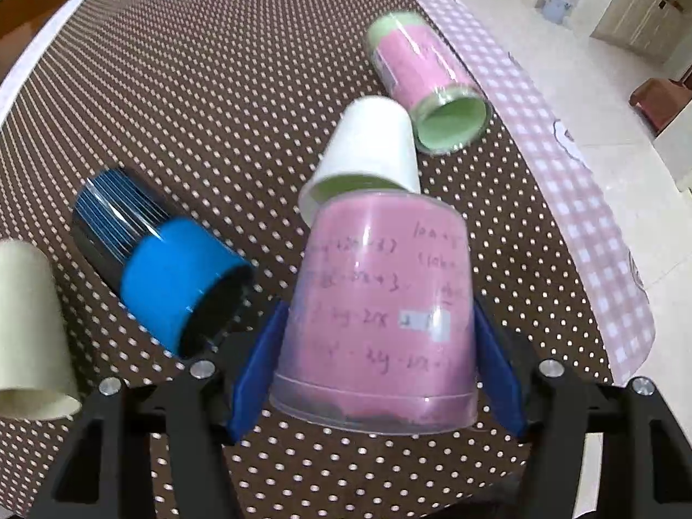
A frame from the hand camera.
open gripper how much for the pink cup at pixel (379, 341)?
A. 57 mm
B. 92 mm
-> A
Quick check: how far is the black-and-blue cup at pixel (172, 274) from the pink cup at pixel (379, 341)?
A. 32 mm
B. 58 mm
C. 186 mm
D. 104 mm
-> D
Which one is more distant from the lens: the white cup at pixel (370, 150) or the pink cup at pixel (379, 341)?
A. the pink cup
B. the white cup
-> B
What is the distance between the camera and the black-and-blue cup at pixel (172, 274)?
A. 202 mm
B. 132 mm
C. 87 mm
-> B
